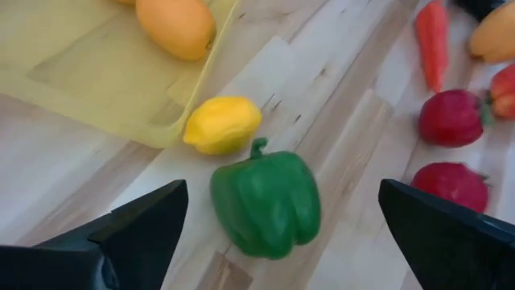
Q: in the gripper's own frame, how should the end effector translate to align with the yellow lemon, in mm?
Approximately 40 mm left and 0 mm up.
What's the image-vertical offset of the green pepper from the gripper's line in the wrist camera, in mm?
Roughly 37 mm down.
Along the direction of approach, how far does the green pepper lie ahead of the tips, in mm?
55 mm more.
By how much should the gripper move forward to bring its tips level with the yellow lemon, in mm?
The yellow lemon is 109 mm ahead.
